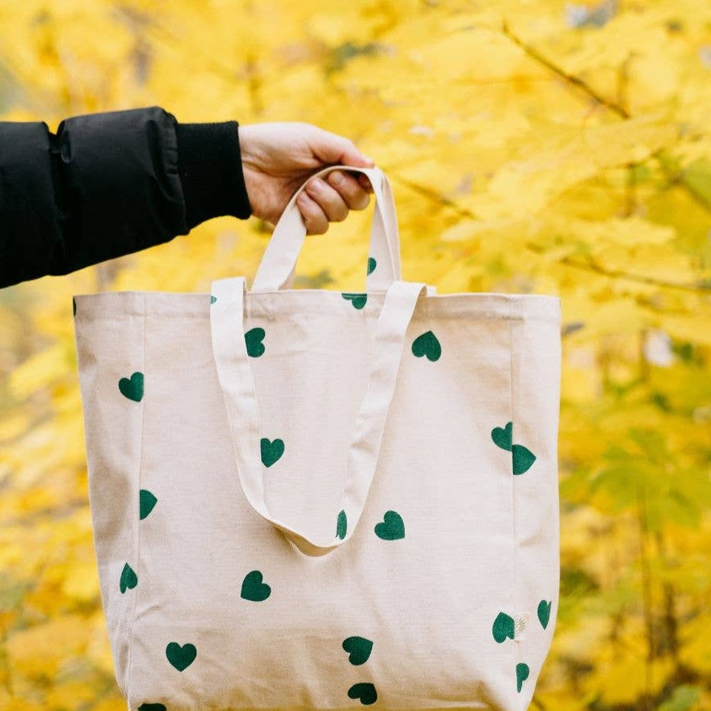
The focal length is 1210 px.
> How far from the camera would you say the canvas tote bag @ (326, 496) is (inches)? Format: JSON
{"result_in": 41.1}
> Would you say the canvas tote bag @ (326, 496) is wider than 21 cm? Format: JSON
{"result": true}
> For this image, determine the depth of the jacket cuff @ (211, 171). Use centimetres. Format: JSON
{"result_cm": 111.0}
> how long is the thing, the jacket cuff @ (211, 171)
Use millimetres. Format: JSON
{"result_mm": 85}
